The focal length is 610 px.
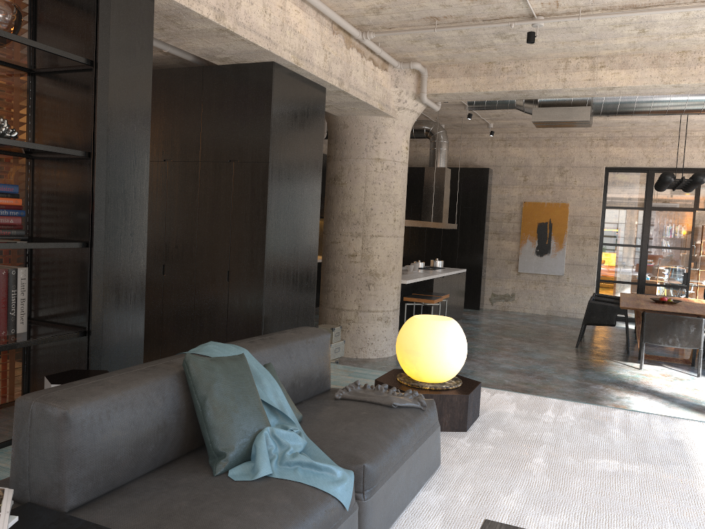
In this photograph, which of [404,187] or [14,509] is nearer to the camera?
[14,509]

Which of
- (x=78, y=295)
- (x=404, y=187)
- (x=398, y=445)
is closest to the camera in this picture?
(x=398, y=445)

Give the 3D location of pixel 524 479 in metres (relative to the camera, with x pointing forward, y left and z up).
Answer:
(3.05, -0.86, -1.07)

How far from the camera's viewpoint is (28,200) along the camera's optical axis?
3.77m

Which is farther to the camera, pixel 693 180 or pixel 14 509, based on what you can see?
pixel 693 180

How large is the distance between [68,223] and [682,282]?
11.7 m

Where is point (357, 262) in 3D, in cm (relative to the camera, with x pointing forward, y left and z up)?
(764, -6, 2)

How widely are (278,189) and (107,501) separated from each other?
3.82m

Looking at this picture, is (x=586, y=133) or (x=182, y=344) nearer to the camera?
(x=182, y=344)

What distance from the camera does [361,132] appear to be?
7548 millimetres

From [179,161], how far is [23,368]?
2.43 m

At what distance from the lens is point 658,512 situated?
2.76 meters

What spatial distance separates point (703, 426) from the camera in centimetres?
410

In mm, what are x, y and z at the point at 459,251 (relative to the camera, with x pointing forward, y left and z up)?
(13149, -2306, 274)

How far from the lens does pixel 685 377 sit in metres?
7.64

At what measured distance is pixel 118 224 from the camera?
3.64m

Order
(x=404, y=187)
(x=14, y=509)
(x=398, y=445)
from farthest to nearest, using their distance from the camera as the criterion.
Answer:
(x=404, y=187) > (x=398, y=445) > (x=14, y=509)

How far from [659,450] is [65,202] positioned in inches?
150

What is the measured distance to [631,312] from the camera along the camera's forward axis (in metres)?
12.4

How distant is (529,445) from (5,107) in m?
3.64

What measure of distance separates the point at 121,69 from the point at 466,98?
496cm

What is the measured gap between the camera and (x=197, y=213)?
554 cm

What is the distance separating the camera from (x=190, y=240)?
18.3ft
